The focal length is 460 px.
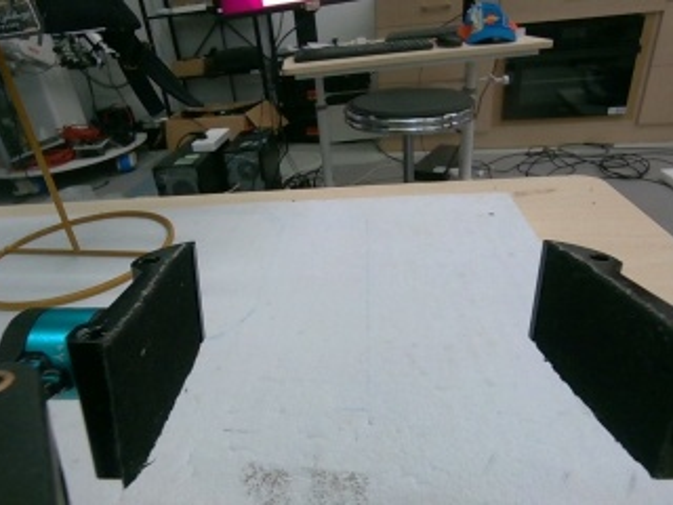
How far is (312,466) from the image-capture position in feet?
0.622

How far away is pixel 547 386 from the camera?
218mm

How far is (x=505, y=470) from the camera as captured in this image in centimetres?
18.2

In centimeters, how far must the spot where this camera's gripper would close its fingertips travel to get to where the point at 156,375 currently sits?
5.2

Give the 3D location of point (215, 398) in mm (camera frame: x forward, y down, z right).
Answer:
(226, 73, -60)

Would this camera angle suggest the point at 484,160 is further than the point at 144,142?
No

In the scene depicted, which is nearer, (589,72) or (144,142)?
(589,72)

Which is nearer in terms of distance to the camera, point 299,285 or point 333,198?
point 299,285

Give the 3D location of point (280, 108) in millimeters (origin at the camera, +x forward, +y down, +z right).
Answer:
(2806, -888, -345)

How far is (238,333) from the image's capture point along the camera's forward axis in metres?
0.270

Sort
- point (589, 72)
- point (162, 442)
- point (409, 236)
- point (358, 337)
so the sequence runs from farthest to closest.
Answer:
point (589, 72) → point (409, 236) → point (358, 337) → point (162, 442)

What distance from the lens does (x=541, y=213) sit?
41.8 cm

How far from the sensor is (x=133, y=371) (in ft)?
0.234

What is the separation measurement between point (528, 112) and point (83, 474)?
2652 mm

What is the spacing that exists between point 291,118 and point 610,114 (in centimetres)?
174.6

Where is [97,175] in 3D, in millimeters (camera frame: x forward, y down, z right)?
(2753, -473, -1471)

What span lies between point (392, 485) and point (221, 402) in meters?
0.092

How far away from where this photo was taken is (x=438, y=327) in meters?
0.262

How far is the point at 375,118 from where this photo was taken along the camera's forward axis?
3.485ft

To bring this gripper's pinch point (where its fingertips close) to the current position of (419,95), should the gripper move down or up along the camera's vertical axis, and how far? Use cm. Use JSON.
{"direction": "up", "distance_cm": 40.7}

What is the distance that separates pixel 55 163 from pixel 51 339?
2.989m

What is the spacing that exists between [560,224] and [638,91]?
2421 mm

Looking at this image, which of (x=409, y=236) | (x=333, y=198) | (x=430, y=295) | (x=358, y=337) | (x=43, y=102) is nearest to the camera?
(x=358, y=337)

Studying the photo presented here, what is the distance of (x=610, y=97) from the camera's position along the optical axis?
2344mm

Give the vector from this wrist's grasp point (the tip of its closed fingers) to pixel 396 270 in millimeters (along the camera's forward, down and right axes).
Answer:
(206, 6, 37)

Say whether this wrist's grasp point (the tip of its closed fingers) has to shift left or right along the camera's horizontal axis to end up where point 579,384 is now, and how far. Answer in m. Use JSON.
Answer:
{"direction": "right", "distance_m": 0.043}

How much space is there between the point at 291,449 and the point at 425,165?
7.154 ft
